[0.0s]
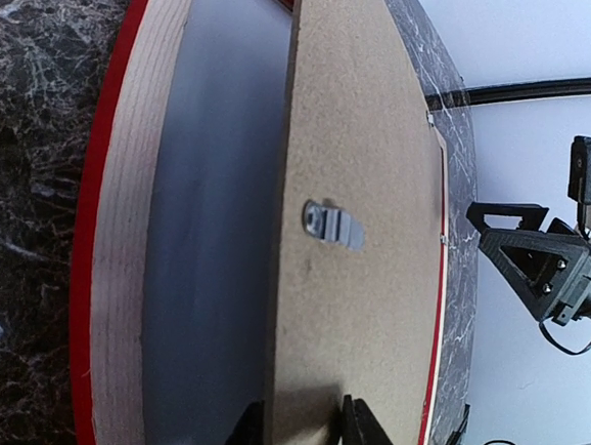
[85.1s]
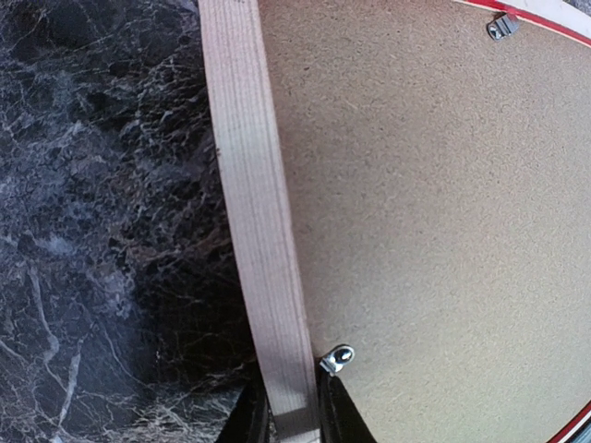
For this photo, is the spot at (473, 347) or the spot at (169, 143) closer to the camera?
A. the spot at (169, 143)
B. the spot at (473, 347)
A. the spot at (169, 143)

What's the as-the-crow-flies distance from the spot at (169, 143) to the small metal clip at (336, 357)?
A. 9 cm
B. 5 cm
A. 9 cm

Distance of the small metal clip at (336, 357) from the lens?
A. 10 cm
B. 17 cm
A. 10 cm

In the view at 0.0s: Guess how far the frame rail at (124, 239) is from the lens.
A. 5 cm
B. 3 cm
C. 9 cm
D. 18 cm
C. 9 cm

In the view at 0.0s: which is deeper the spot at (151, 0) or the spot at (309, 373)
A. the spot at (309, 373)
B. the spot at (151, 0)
B. the spot at (151, 0)

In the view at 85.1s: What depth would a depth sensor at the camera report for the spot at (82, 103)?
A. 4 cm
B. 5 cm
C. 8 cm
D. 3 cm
C. 8 cm

